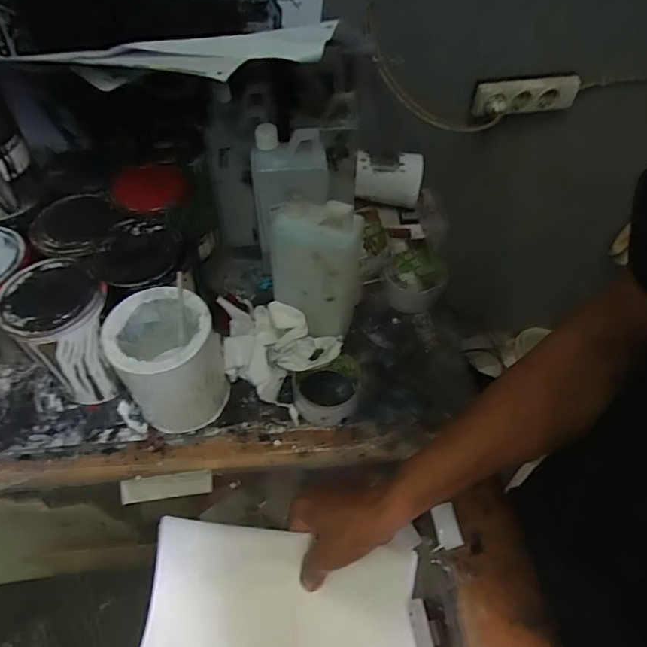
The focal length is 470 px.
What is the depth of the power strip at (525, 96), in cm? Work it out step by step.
Opposite edges: (471, 100), (579, 91)
Physical span ≈ 20.3 cm
Apparent span = sqrt((579 - 471)^2 + (100 - 91)^2) = 108 px
Depth = focal length * physical span / apparent span = 470 * 20.3 / 108 = 88.3 cm
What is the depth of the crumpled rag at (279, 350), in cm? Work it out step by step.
Opposite edges: (223, 349), (341, 349)
Physical span ≈ 15.2 cm
Apparent span = 341 - 223 = 118 px
Depth = focal length * physical span / apparent span = 470 * 15.2 / 118 = 60.5 cm
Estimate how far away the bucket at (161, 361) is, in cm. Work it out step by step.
Opposite edges: (137, 292), (205, 427)
Physical span ≈ 17.6 cm
Apparent span = sqrt((205 - 137)^2 + (427 - 292)^2) = 151 px
Depth = focal length * physical span / apparent span = 470 * 17.6 / 151 = 54.8 cm
